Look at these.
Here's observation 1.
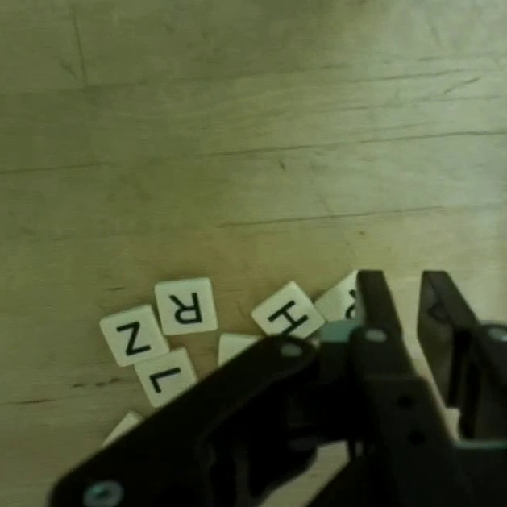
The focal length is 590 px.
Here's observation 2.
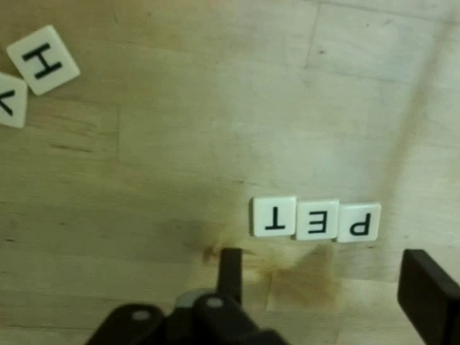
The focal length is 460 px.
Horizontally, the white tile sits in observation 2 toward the left.
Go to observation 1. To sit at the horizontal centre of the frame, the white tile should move right.
